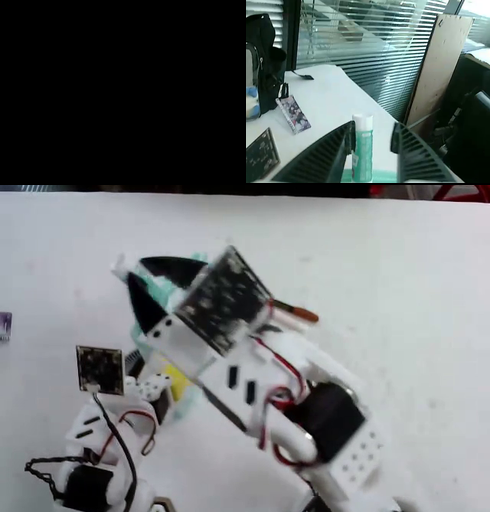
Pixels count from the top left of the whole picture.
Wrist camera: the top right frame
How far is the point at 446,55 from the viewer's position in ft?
4.152

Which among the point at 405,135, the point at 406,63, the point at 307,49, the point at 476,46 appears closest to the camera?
the point at 405,135

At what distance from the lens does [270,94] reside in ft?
1.617

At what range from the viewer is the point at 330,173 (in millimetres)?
89

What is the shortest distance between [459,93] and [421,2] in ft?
2.821

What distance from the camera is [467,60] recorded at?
1500mm

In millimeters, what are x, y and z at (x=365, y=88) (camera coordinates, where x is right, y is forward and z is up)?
(-15, 1091, 17)

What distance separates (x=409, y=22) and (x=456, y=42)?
40.3cm

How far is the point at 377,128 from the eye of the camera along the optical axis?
58.3cm

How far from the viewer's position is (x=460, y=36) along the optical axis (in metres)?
1.264

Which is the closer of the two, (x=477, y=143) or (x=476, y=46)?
(x=477, y=143)

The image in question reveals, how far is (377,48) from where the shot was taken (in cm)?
100.1

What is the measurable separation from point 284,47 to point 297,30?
0.070 metres

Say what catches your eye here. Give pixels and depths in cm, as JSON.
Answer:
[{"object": "black bag", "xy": [262, 48], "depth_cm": 45.4}, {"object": "glue stick", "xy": [362, 155], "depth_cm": 13.3}]

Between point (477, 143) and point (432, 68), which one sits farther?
point (432, 68)

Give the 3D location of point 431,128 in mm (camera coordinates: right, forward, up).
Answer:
(517, 1680, -302)

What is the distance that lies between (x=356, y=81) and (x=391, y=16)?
34.3 centimetres

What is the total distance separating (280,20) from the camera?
0.632 m
